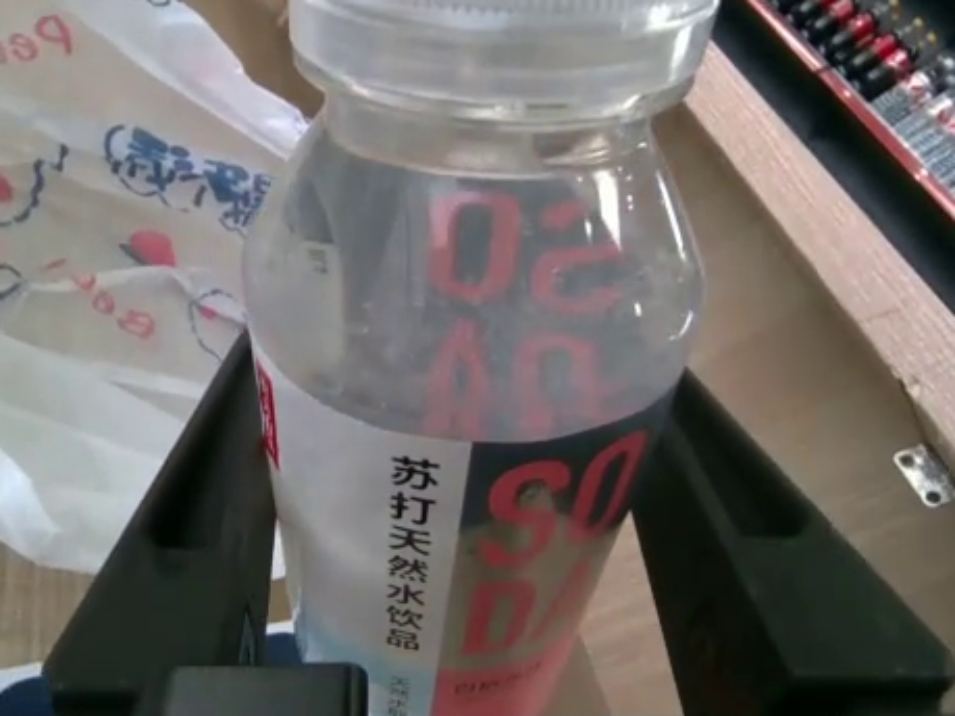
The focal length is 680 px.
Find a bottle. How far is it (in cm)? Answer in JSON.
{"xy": [477, 313], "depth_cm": 7.3}
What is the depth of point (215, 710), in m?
0.061
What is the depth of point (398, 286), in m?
0.074
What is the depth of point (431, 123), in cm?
6.9
